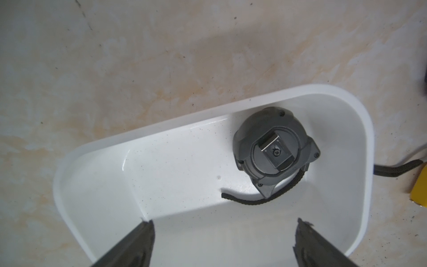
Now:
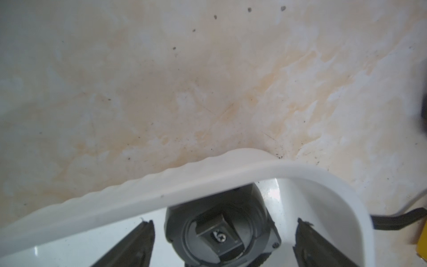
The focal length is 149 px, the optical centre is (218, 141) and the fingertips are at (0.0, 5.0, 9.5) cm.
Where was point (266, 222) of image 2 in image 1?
[307, 138]
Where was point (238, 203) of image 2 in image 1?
[286, 125]
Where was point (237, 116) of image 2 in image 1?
[276, 74]
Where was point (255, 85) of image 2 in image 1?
[293, 49]
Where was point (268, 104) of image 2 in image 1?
[301, 65]
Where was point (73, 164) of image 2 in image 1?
[152, 107]
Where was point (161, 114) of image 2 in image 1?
[220, 70]
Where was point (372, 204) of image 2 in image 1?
[376, 154]
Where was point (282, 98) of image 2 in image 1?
[313, 61]
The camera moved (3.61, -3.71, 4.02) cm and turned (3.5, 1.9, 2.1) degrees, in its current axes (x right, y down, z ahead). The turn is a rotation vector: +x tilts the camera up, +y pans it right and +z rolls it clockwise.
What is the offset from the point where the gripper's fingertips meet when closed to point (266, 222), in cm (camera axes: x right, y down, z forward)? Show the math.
Same point in image 1: (307, 138)
Lens distortion: small, but non-square pixels can throw off triangulation
Estimated depth ≈ 8.7 cm
Right of the camera ≈ 2.8 cm
Down from the camera ≈ 4.4 cm
From the fingertips = (right, down, depth) - fingertips = (2.8, 4.4, 8.7) - (0.0, 5.0, 9.5) = (2.8, -0.6, -0.8) cm
Between the fingers? maybe
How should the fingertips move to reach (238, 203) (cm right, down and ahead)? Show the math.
Same point in image 1: (286, 125)
Lens distortion: small, but non-square pixels can throw off triangulation
Estimated depth ≈ 8.4 cm
Right of the camera ≈ 1.1 cm
Down from the camera ≈ 3.2 cm
From the fingertips = (right, down, depth) - fingertips = (1.1, 3.2, 8.4) - (0.0, 5.0, 9.5) = (1.1, -1.8, -1.1) cm
Between the fingers? no
